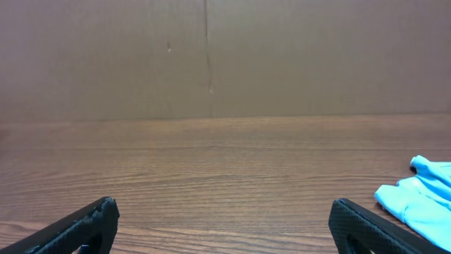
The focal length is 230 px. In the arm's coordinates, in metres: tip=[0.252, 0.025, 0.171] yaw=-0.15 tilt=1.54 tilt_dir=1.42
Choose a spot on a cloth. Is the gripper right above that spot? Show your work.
Cloth: pixel (416, 200)
Spot straight below the gripper: below the picture
Gap right in the picture ~ 0.254 m
Gap up in the picture ~ 0.166 m
Picture right, in the arm's axes = (cos(yaw), sin(yaw)) = (cos(-0.15), sin(-0.15)) = (0.989, -0.149)
Picture up, in the arm's axes = (-sin(yaw), cos(yaw)) = (0.149, 0.989)
Move = gap right * picture right + gap up * picture up = 0.254 * (0.989, -0.149) + 0.166 * (0.149, 0.989) = (0.276, 0.126) m
New position = tip + move = (0.252, 0.025) + (0.276, 0.126) = (0.528, 0.151) m
Distance to move = sqrt(0.276**2 + 0.126**2) = 0.303 m
Lined up (within 0.02 m)? 0.303 >= 0.02, so no
